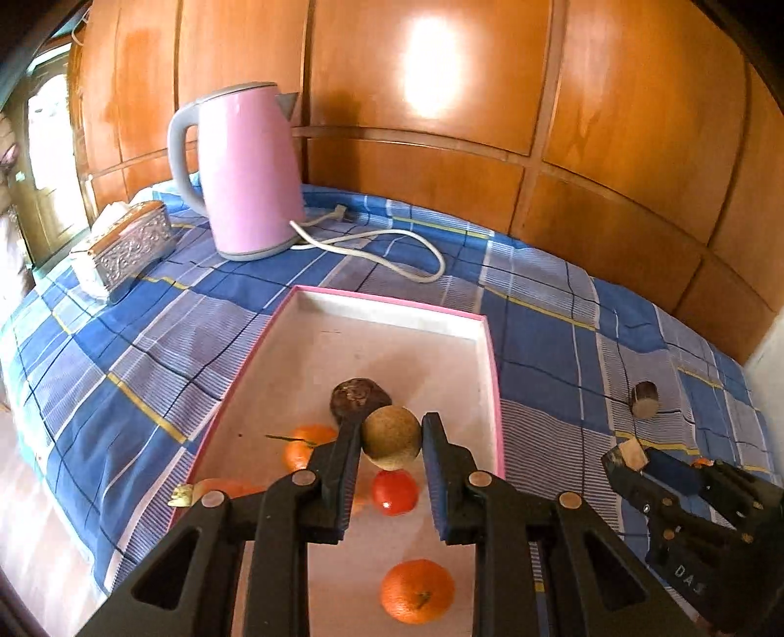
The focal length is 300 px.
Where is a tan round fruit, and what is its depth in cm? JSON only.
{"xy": [390, 429], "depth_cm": 11.4}
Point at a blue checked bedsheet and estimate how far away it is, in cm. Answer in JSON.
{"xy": [570, 363], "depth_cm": 29.0}
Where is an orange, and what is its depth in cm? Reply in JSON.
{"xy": [417, 591], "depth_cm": 10.9}
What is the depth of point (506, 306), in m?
0.345
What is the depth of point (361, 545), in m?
0.153
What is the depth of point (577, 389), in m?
0.266
